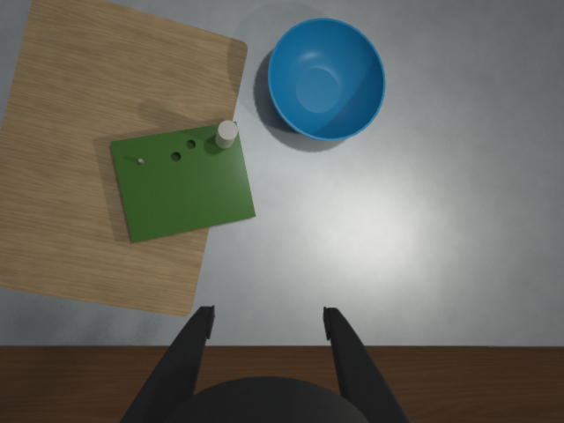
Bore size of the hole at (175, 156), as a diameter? 1.2cm
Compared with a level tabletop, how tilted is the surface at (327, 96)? 0°
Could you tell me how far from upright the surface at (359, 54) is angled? 30°
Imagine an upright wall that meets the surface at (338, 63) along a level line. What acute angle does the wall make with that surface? 58°
